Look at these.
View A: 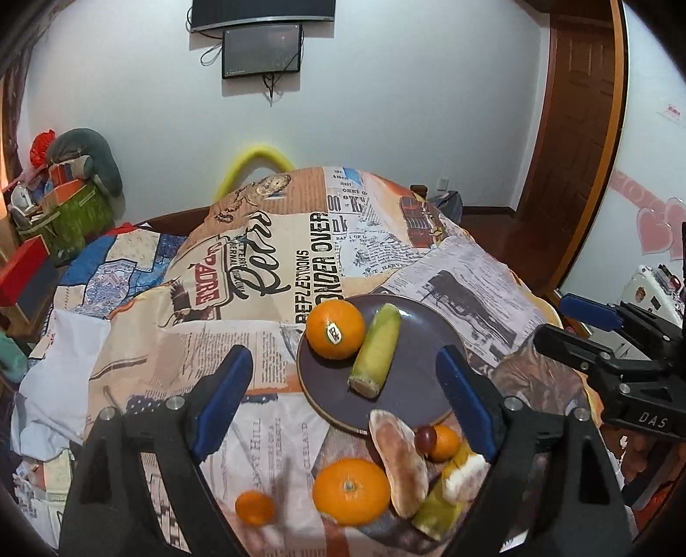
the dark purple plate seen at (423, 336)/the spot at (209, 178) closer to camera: The dark purple plate seen at (423, 336).
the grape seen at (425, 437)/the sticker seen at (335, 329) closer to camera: The grape.
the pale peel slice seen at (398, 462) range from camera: 0.18 meters.
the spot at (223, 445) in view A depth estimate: 0.20 meters.
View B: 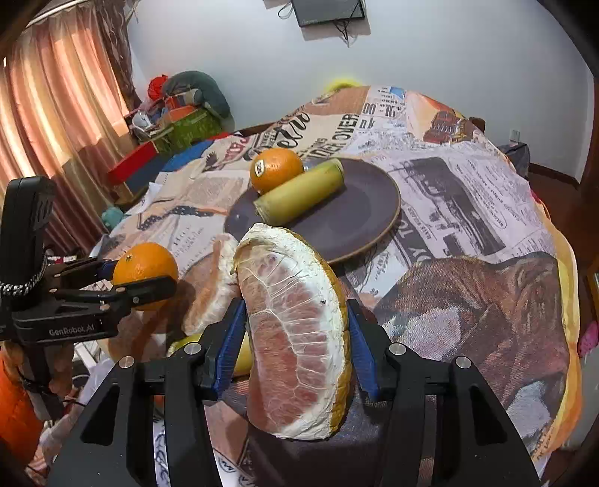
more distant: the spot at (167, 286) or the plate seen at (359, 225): The plate seen at (359, 225).
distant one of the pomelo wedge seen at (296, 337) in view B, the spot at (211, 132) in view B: The spot at (211, 132) in view B.
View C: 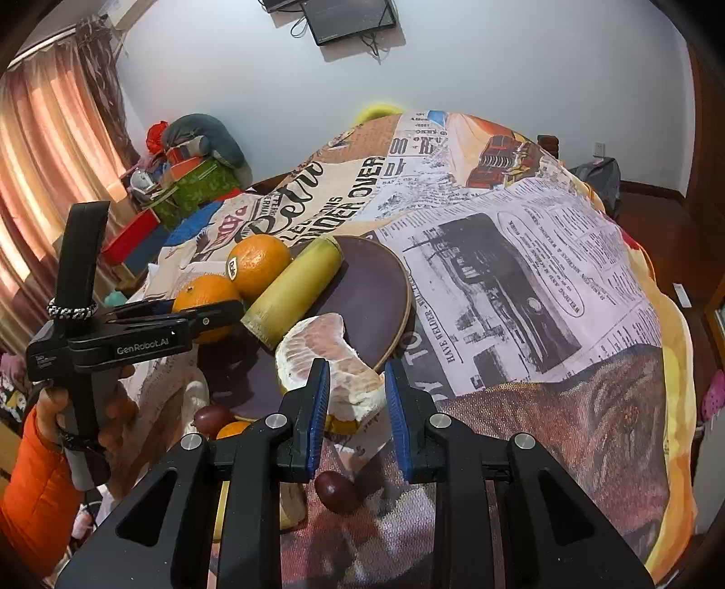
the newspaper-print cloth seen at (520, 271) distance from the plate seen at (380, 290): 0.12 meters.
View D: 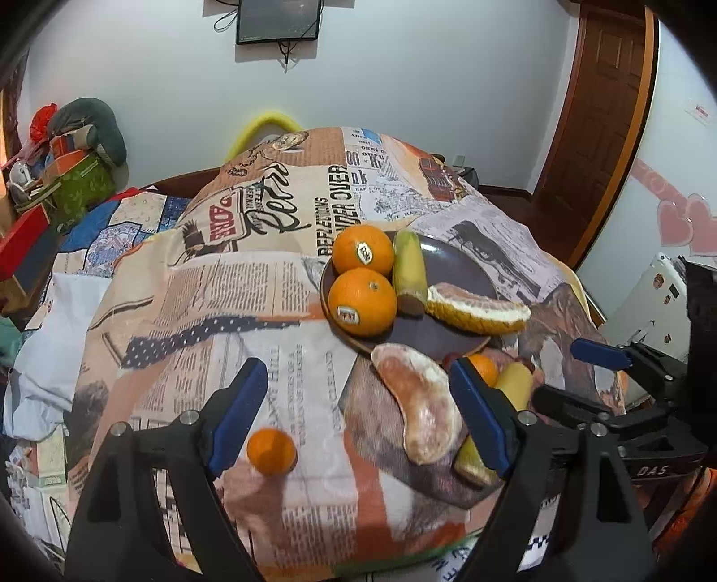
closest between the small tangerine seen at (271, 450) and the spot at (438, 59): The small tangerine seen at (271, 450).
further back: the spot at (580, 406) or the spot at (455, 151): The spot at (455, 151).
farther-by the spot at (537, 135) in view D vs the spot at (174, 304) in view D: 1.40 meters.
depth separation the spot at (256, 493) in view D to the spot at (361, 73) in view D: 1.01 meters.
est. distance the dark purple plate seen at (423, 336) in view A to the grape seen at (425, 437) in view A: 0.15 meters.
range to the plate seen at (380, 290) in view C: 0.21 meters.
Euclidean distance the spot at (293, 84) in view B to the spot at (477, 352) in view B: 1.65 meters.
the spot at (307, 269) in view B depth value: 0.11 meters.
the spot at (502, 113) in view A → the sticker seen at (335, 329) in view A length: 2.15 meters.
